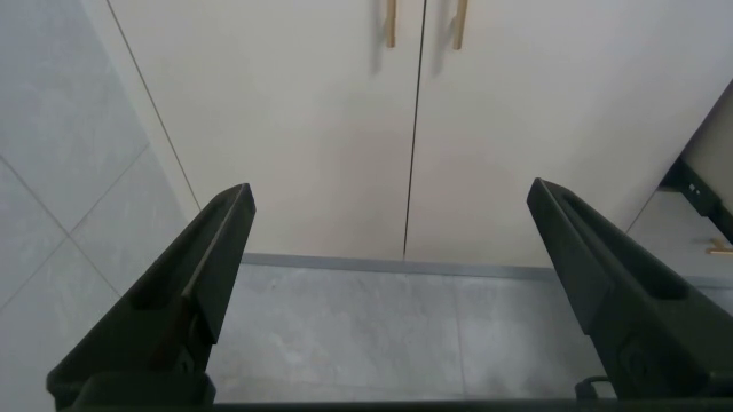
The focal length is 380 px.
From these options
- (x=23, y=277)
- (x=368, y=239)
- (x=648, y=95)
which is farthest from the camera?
(x=368, y=239)

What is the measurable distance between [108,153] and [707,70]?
848 mm

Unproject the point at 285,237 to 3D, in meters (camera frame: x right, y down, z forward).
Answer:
(-0.172, 0.055, 0.803)

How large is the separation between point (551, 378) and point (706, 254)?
1.299 ft

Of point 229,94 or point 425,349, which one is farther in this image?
point 425,349

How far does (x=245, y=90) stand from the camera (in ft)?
1.854

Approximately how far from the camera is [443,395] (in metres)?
0.734

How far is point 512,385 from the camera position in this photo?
0.752 m

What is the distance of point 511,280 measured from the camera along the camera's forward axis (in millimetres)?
922

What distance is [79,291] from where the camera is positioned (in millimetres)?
513

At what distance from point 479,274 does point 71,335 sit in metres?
0.797

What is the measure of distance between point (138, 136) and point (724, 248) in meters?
1.085

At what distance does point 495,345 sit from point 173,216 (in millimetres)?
719

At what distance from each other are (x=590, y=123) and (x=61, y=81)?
2.392 ft

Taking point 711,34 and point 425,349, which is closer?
point 711,34

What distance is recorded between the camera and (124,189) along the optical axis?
23.22 inches

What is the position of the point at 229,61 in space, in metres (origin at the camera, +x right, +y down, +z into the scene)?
(-0.195, -0.216, 0.533)

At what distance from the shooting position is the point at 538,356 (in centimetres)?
79.1

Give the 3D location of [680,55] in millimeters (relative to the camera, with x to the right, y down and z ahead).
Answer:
(411, -205, 483)

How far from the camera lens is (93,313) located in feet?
1.766

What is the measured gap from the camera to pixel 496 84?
0.526 m

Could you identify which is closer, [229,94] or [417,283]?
[229,94]

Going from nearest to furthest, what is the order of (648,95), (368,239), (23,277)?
(23,277)
(648,95)
(368,239)
